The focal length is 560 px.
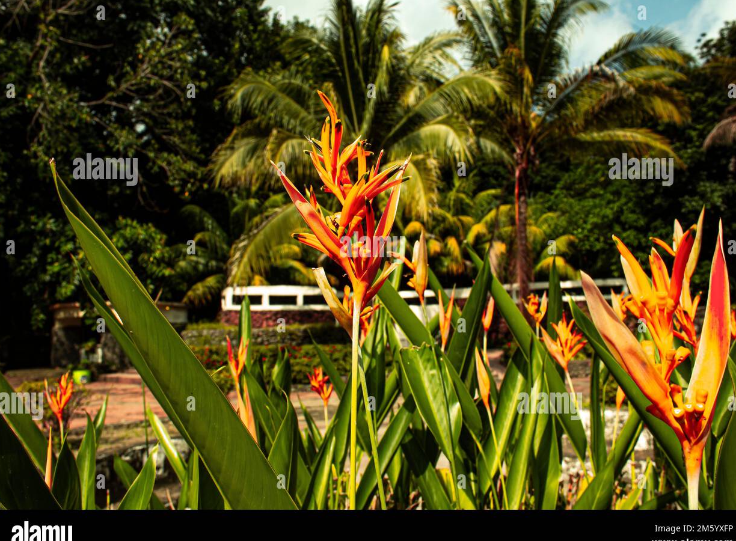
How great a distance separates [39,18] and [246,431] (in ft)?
43.4

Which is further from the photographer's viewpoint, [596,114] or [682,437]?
[596,114]

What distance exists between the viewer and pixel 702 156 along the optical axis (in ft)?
50.1

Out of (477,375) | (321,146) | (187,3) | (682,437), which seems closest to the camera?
(682,437)

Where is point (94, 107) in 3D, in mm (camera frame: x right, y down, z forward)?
(-6089, -3636, 12637)

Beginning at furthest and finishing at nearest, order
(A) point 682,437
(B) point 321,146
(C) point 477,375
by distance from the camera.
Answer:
(C) point 477,375, (B) point 321,146, (A) point 682,437

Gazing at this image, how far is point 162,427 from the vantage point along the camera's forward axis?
1246 millimetres

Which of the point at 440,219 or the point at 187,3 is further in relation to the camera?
the point at 440,219

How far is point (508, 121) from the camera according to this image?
11.7 meters

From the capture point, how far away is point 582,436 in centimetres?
108

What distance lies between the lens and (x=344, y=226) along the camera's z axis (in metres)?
0.51

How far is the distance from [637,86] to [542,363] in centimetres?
1146

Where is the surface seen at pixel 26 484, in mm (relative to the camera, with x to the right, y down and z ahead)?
(-334, 209, 552)

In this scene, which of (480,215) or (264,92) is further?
(480,215)

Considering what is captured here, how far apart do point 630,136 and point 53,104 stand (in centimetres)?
1078

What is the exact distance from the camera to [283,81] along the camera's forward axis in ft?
34.9

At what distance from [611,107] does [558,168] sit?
10999mm

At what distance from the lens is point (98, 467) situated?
95.5 inches

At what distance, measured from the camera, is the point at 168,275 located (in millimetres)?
12212

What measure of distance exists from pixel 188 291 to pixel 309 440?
14.3 m

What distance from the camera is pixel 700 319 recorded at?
13.3 metres

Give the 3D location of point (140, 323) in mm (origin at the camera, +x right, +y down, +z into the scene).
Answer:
(-181, 42, 449)

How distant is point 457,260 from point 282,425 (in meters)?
15.6
